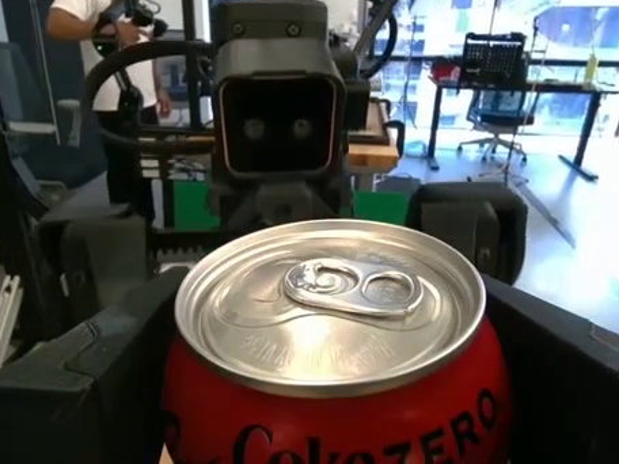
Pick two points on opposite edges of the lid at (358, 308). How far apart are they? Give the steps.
True size ~ 5.4 cm
Opposite edges: (175, 308), (483, 308)
Size in pixels = 483 - 175 = 308 px
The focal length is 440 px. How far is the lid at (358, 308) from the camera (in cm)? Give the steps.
Depth = focal length * true size / size in pixels = 440 * 5.4 / 308 = 7.7 cm
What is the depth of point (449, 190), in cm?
16.1
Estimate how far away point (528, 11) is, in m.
3.623
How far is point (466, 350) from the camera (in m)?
0.072
